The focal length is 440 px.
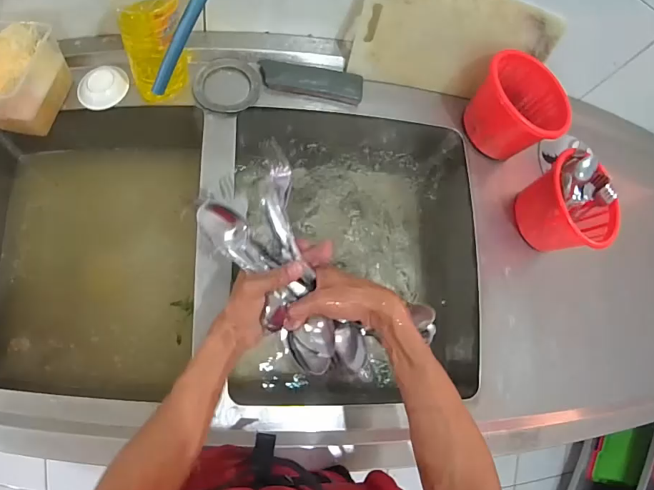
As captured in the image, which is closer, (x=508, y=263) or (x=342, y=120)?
(x=508, y=263)

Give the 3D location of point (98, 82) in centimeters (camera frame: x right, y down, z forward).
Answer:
(-35.2, -27.5, 60.5)

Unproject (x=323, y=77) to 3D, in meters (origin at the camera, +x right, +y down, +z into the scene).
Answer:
(0.003, -0.275, 0.688)

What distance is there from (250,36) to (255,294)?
0.480 metres

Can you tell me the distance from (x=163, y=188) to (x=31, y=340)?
0.377 metres

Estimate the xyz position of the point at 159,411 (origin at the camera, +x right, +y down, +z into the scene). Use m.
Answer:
(-0.165, 0.167, 0.394)

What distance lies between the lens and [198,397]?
16.44 inches

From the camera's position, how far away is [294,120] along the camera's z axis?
76.0 centimetres

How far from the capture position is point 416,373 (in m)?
0.435

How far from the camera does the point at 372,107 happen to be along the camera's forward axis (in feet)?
2.418

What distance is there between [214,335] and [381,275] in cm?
39.5

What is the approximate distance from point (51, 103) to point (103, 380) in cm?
47.9

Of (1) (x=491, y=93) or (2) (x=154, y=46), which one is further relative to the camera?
(1) (x=491, y=93)

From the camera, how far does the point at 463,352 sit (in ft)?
2.344

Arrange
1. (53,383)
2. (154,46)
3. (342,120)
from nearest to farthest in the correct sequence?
(154,46) → (53,383) → (342,120)

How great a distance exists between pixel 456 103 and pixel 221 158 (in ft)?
1.450

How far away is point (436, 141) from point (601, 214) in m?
0.358

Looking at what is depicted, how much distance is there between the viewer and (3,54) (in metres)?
0.462

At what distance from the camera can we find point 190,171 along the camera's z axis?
78.7 cm

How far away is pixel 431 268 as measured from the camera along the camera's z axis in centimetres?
84.5

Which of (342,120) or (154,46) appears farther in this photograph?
(342,120)

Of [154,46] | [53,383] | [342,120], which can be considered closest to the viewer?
[154,46]

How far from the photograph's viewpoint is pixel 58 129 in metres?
0.646
